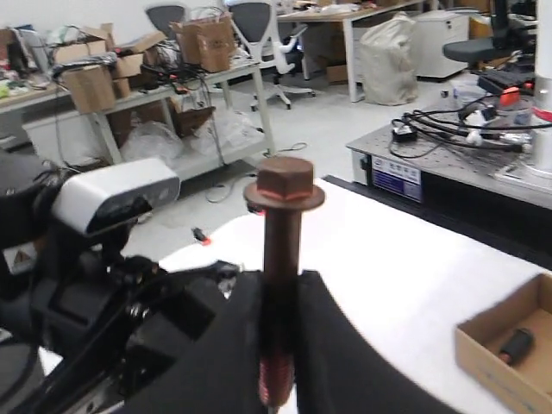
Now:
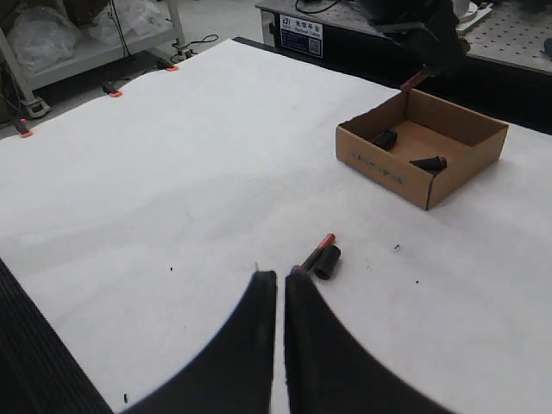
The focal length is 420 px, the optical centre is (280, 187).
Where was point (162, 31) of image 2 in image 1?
[255, 142]
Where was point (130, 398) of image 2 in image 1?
out of view
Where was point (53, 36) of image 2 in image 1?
[159, 149]
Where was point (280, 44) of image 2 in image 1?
[372, 182]
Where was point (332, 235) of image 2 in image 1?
out of view
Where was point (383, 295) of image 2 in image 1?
out of view
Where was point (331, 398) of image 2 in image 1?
on the gripper
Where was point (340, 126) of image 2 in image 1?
[459, 328]
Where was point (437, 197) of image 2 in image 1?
out of view
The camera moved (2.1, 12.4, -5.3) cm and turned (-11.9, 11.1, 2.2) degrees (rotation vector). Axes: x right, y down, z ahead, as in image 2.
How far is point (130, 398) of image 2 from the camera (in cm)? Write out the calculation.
In image 1: out of view, so can't triangulate
Depth ≈ 34.9 cm
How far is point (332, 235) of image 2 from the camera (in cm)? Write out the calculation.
In image 1: out of view, so can't triangulate
Depth ≈ 45.9 cm
